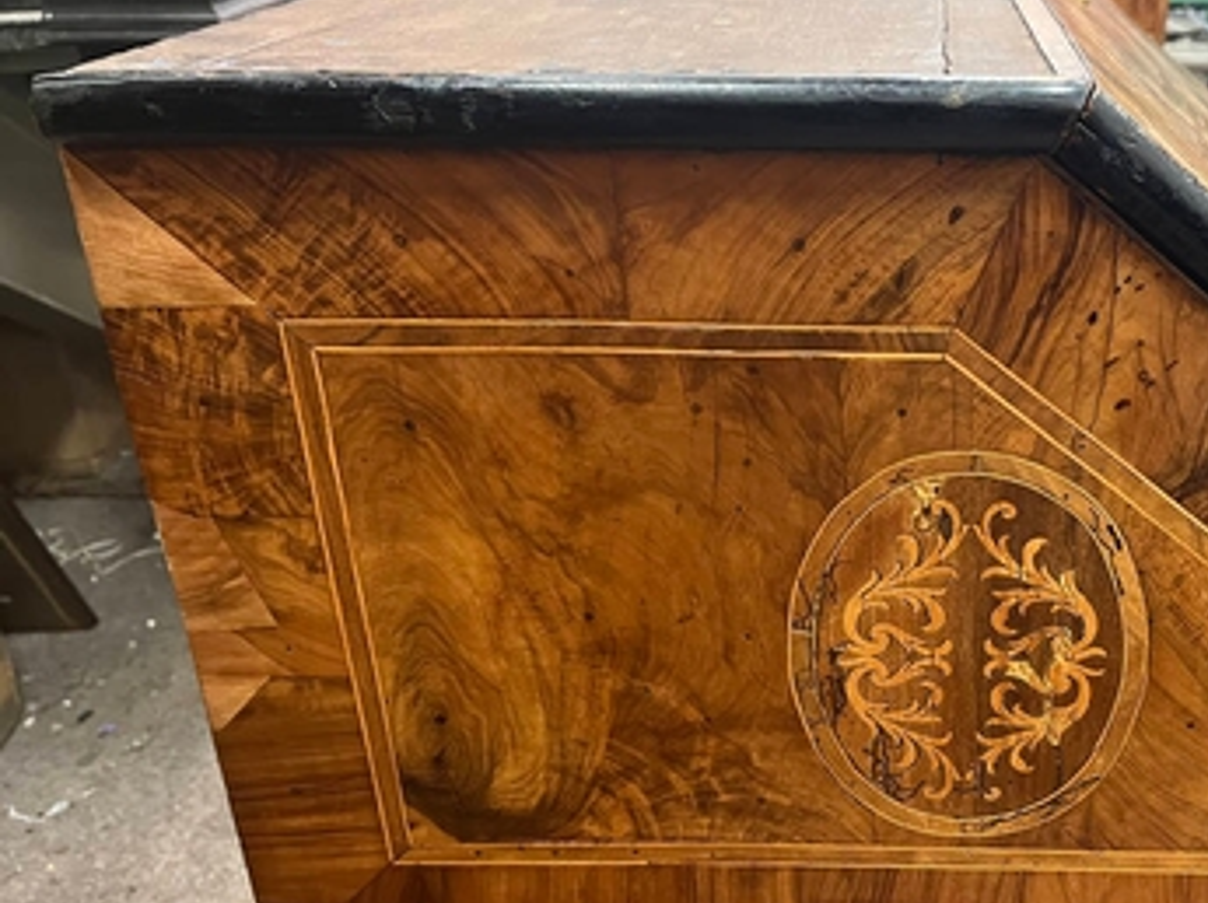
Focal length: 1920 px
Give me the direct distance from the oval marquetry medallion at (968, 645) to the surface at (1069, 708). In cm, please. A rough figure will do.
~4 cm
Please compute the straight-line distance between the surface at (439, 694) and the surface at (1006, 180). In cm, please. A rough figure will do.
~28 cm
Under 40 cm from the camera, the oval marquetry medallion at (968, 645)? True or false?
false
What depth would a depth sensor at the camera report for the surface at (1006, 180) (cm)? A rough figure will do.
~62 cm
depth from camera for the surface at (439, 694)
In cm, please. A rough figure will do.
~70 cm
the depth at the surface at (1069, 708) (cm)? A rough figure will do.
~69 cm
